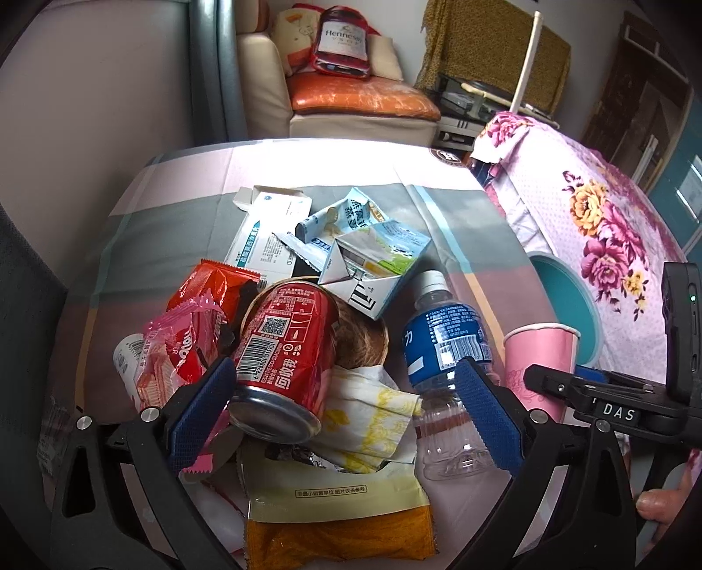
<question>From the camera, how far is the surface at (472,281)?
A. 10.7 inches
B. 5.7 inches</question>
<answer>A.</answer>
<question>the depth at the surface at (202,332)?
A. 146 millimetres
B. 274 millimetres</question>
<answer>A.</answer>
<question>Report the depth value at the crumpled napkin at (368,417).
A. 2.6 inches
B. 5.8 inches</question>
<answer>B.</answer>
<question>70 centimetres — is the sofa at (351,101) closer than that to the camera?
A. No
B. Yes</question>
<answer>A.</answer>
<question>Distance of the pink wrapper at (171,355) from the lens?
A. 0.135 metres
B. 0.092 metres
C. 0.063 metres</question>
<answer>A.</answer>
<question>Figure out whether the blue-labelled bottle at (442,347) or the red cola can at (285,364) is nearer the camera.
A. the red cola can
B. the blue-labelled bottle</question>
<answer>A.</answer>
